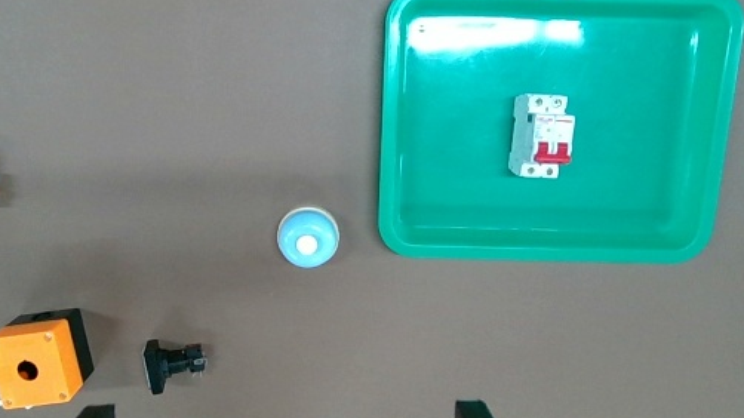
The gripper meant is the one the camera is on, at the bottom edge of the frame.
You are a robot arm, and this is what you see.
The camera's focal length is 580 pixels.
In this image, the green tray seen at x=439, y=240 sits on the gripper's right.
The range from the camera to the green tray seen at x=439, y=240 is 57.9 cm.
